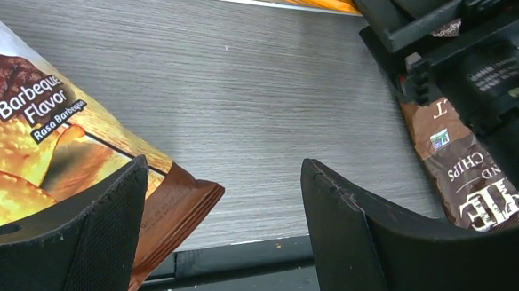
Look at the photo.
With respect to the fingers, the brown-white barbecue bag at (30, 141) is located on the left.
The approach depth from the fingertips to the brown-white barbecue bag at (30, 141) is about 17 mm.
